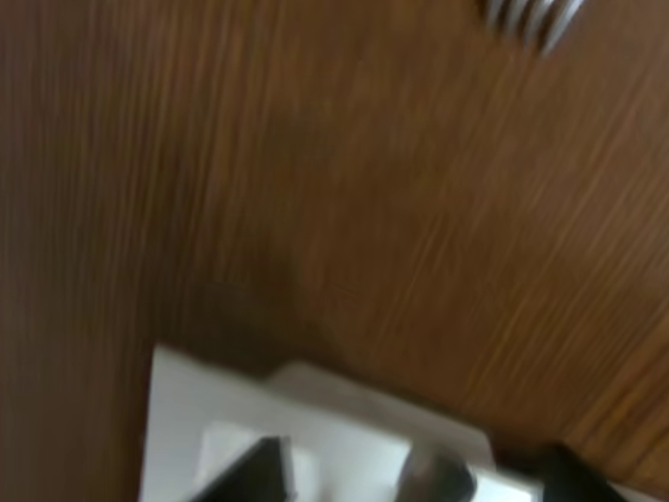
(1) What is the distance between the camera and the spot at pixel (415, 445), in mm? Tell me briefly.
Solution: Depth: 149 mm.
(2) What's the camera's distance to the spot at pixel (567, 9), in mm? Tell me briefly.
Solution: About 138 mm.
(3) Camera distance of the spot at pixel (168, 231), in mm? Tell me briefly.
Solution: 210 mm or so.
